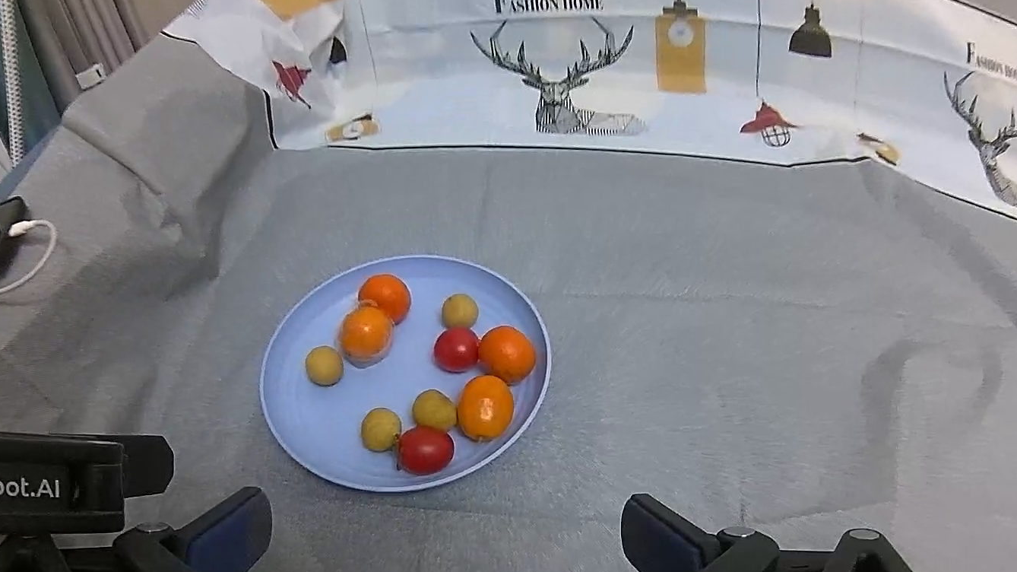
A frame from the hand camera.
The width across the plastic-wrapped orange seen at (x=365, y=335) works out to 4 cm.
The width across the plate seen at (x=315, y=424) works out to 19 cm.
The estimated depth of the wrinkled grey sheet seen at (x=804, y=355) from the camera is 36 cm.
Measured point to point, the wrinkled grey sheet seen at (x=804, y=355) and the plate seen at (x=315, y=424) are 35 cm apart.
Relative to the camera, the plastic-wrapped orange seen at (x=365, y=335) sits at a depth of 38 cm.
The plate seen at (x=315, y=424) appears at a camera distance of 37 cm.
